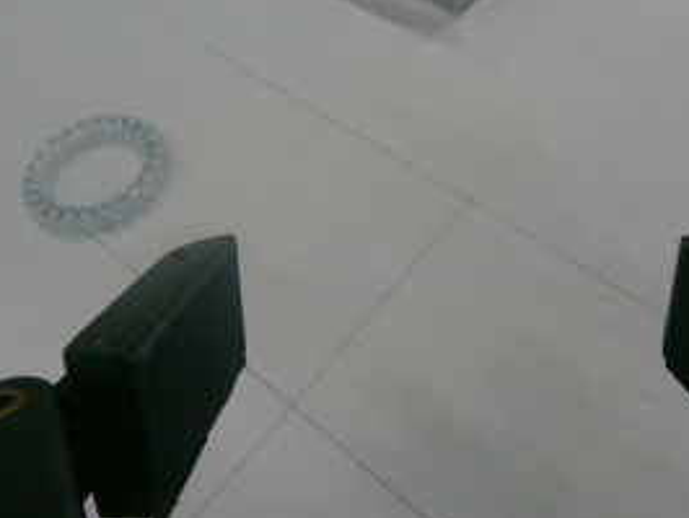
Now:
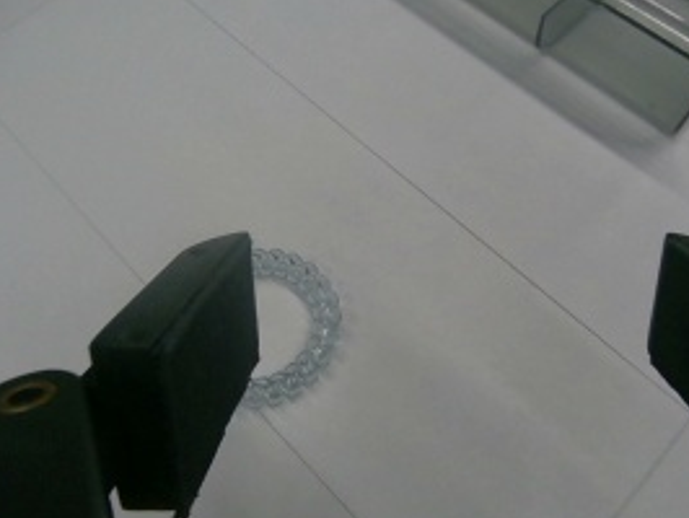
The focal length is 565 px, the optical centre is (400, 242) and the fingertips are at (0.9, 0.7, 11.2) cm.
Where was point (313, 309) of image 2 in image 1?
[147, 154]
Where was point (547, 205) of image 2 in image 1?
[353, 71]
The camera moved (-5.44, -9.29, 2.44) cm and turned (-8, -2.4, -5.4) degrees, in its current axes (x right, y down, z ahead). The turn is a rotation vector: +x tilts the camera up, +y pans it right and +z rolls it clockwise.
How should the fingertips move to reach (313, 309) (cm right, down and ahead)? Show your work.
Same point in image 1: (147, 154)
Lens distortion: small
Corrected for the turn = (147, 154) rotated by (8, 2.4, 5.4) degrees = (180, 50)
Disparity in y = 50 - 309 = -259 px
Pixels from centre = 50 - 242 = -192 px
Depth = (focal length × move down - pixels from centre × move ahead) / disparity = (565 × (-9.29) - (-192) × 2.44) / (-259) = (-5248.85 - (-468.48)) / (-259) = -4780.37 / (-259) = 18.5 cm
Right of the camera = (x - centre x) × depth / focal length = (313 - 400) × 18.5 / 565 = -2.8 cm
Down from the camera = (y - centre y) × depth / focal length = (309 - 242) × 18.5 / 565 = 2.2 cm
Offset = (right, down, depth) - fingertips = (-2.8, 2.2, 18.5) - (0.9, 0.7, 11.2) = (-3.7, 1.5, 7.3) cm
Between the fingers? no
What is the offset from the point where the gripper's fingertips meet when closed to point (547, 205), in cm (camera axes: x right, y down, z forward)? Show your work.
Same point in image 1: (353, 71)
Lens distortion: small
Corrected for the turn = (353, 71) rotated by (8, 2.4, 5.4) degrees = (396, -22)
Disparity in y = -22 - 205 = -227 px
Pixels from centre = -22 - 242 = -264 px
Depth = (focal length × move down - pixels from centre × move ahead) / disparity = (565 × (-9.29) - (-264) × 2.44) / (-227) = (-5248.85 - (-644.16)) / (-227) = -4604.69 / (-227) = 20.3 cm
Right of the camera = (x - centre x) × depth / focal length = (547 - 400) × 20.3 / 565 = 5.3 cm
Down from the camera = (y - centre y) × depth / focal length = (205 - 242) × 20.3 / 565 = -1.3 cm
Offset = (right, down, depth) - fingertips = (5.3, -1.3, 20.3) - (0.9, 0.7, 11.2) = (4.4, -2.0, 9.1) cm
Between the fingers? no
